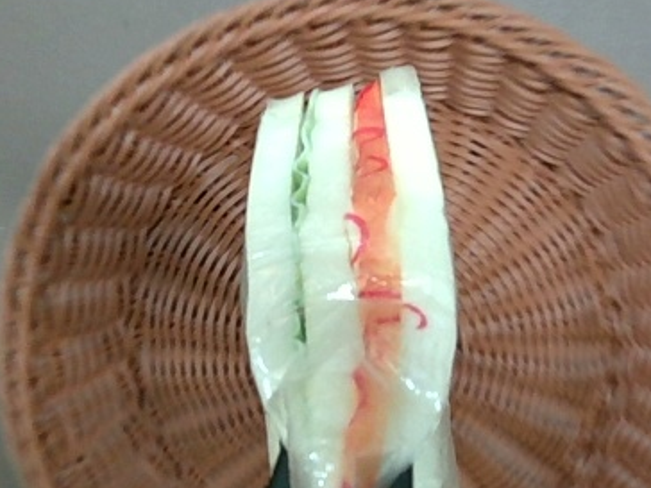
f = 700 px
Q: Could you check which is nearer to the camera, the sandwich seen at (353, 290) or the reddish-brown woven basket seen at (598, 322)?
A: the sandwich
Q: I want to know how far the surface at (288, 297) is from the reddish-brown woven basket seen at (598, 322). [cm] No need to be exact. Spell it out.
A: twenty centimetres
Q: How much farther off is the surface at (92, 381) than the surface at (274, 444) in cm? No need to be exact. Spell it out.
A: sixteen centimetres
Q: Could you tell me how far apart the surface at (274, 444) and the surface at (498, 369) really are in cm? No need to be exact. Spell it out.
A: eighteen centimetres
Q: Depth comparison between the surface at (498, 369) and the surface at (288, 297): which is farther?
A: the surface at (498, 369)
Q: What's the distance to the surface at (621, 347) from the camera position in cm? No need to be exact. Spell it out.
A: thirty centimetres
Q: What's the depth to the surface at (644, 385) in cm? No need to be exact. Spell it out.
A: twenty-nine centimetres
Q: What's the depth of the surface at (68, 68) in this frame in cm? No need to be exact. Spell it out.
A: thirty-two centimetres
